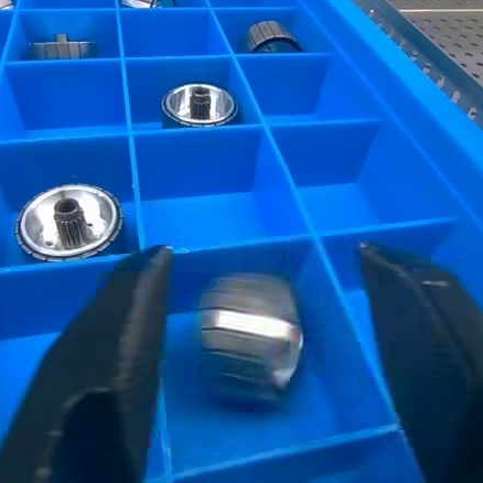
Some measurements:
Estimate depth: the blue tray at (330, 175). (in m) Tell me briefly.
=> From the viewpoint of this photo, the blue tray at (330, 175) is 0.188 metres away.
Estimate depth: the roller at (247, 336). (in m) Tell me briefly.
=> From the viewpoint of this photo, the roller at (247, 336) is 0.116 metres away.
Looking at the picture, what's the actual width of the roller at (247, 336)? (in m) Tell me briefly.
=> From the image, the width of the roller at (247, 336) is estimated at 0.028 metres.
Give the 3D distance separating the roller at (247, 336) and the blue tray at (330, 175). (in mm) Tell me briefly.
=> The roller at (247, 336) and the blue tray at (330, 175) sit about 97 millimetres from each other.
